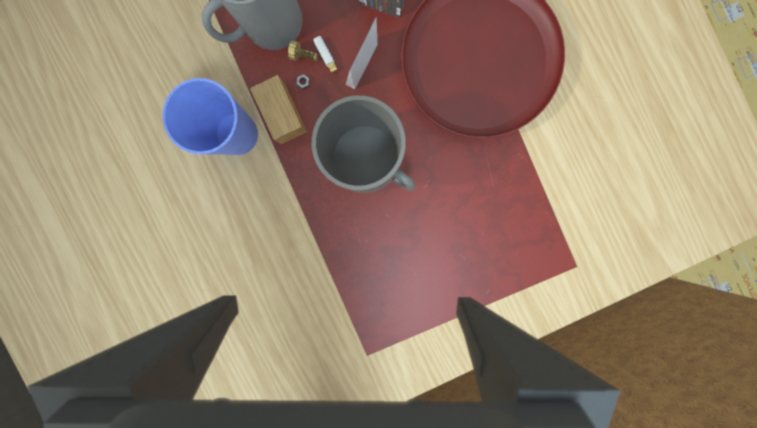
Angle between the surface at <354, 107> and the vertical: 0 degrees
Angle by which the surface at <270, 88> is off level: 0 degrees
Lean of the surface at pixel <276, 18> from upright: 0 degrees
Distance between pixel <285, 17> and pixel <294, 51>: 40 millimetres
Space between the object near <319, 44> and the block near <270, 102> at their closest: 65 millimetres
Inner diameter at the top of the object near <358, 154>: 91 millimetres
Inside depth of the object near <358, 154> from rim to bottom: 112 millimetres
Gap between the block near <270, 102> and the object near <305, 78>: 16 millimetres
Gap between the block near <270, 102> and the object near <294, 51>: 32 millimetres
